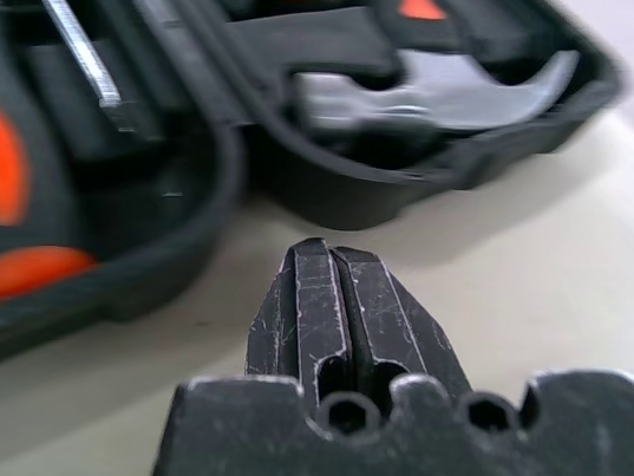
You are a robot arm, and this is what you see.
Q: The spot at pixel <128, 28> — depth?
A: 5 in
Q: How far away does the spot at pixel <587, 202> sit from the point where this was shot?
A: 7 in
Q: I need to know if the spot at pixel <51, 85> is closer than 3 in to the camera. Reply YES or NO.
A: NO
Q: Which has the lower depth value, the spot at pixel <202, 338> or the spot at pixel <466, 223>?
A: the spot at pixel <202, 338>
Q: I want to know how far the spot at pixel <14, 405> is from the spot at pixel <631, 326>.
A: 6 in
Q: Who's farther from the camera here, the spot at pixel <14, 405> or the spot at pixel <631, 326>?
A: the spot at pixel <631, 326>
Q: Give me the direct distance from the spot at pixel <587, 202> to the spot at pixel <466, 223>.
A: 2 in
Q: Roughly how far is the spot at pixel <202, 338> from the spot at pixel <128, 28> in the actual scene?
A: 3 in
